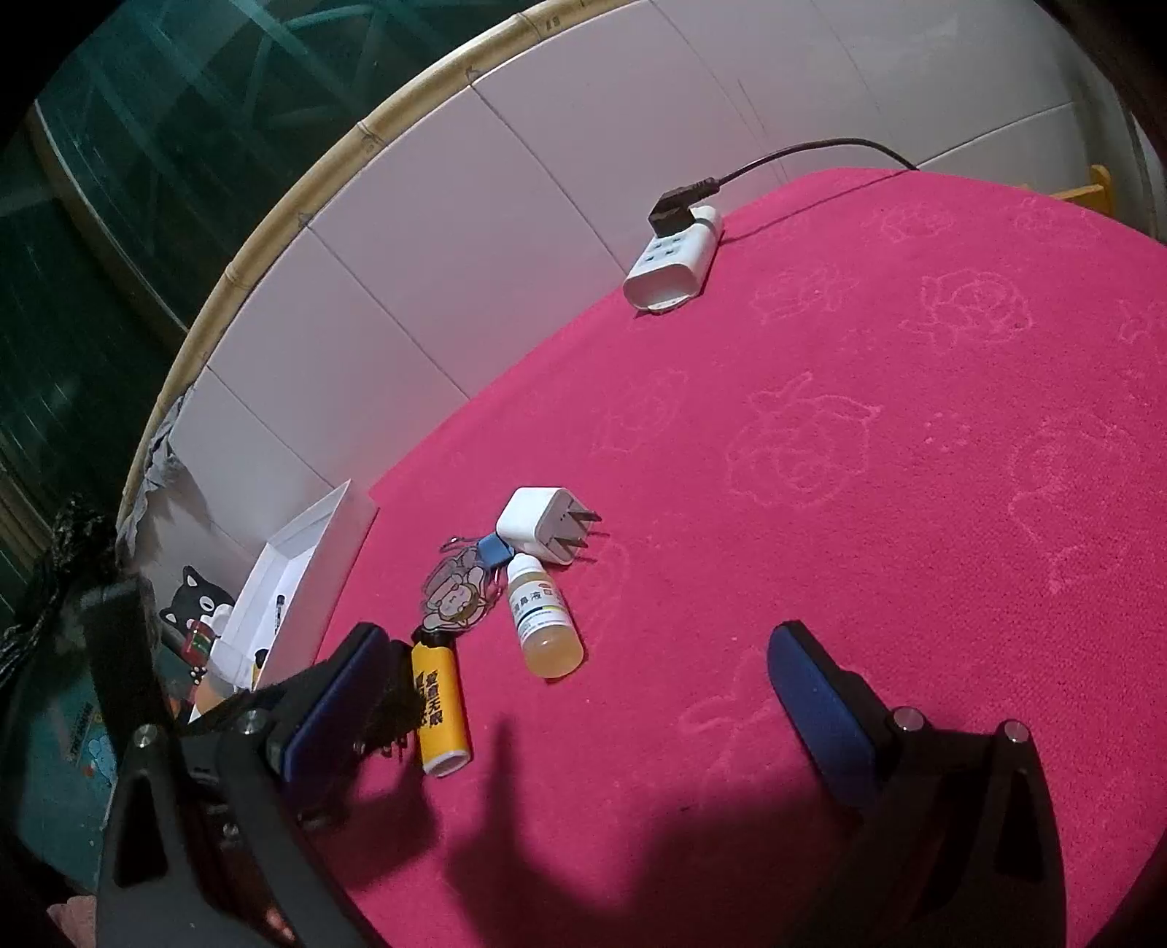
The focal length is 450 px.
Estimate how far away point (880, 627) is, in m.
0.095
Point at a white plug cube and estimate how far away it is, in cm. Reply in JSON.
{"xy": [545, 521], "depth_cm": 17.9}
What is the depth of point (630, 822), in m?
0.102
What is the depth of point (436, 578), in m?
0.210
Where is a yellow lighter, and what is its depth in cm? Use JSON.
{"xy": [443, 739], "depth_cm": 15.0}
